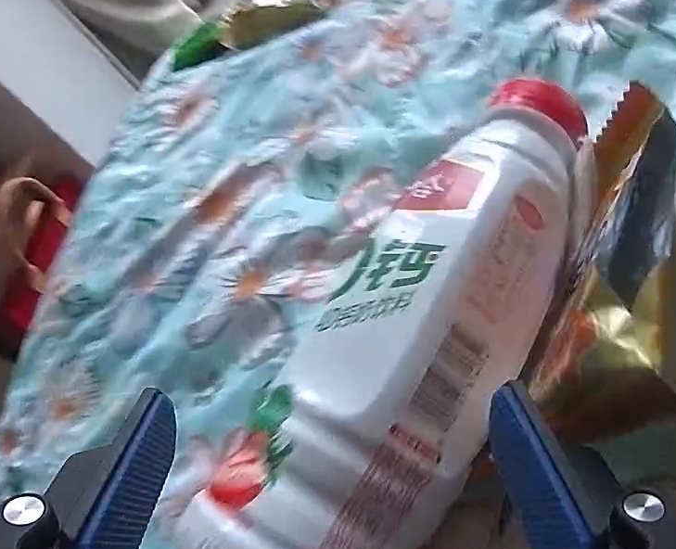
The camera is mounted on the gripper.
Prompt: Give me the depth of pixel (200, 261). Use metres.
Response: 0.292 metres

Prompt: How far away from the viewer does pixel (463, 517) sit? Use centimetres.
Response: 16.7 centimetres

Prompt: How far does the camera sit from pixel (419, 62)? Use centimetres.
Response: 29.3 centimetres

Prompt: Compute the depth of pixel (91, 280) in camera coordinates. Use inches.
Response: 13.3 inches

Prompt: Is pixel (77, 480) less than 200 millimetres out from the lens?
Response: Yes

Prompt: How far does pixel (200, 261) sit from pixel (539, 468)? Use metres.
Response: 0.232 metres

